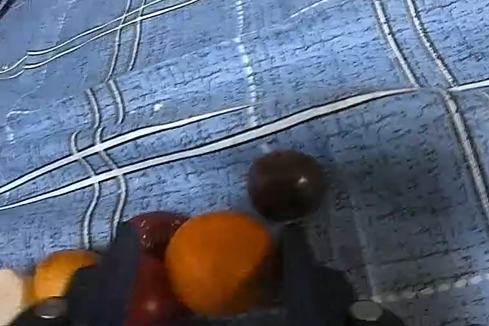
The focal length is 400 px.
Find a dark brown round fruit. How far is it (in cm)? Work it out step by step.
Location: (285, 185)
Edges: (247, 187), (325, 187)
Size in the image = 325 − 247 = 78 px
Actual size ≈ 2.7 cm
Depth = focal length × actual size / size in the image = 400 × 2.7 / 78 = 13.8 cm
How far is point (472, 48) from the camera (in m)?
0.144
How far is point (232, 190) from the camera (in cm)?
15.3
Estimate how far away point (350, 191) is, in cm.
13.2
